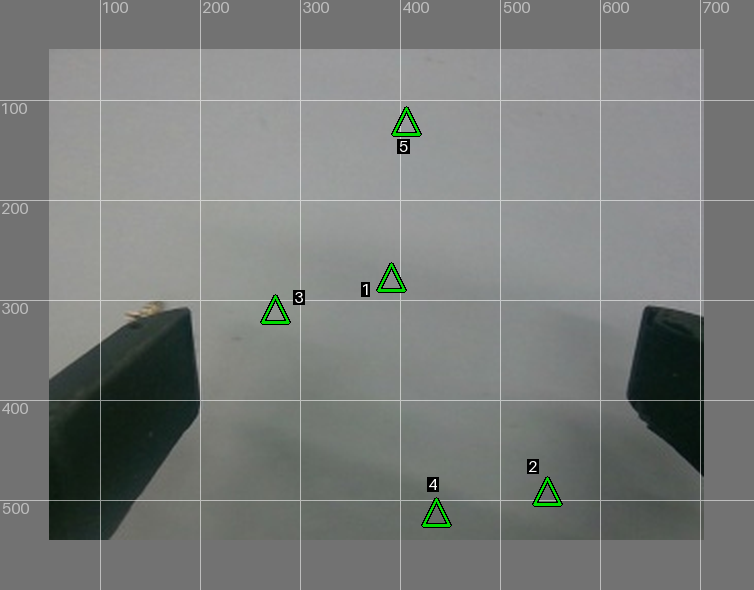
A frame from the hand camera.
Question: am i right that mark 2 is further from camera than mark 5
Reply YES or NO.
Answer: NO.

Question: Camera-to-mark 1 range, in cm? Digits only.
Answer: 13.1

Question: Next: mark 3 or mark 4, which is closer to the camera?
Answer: mark 4

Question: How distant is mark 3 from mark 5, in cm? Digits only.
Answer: 8.8

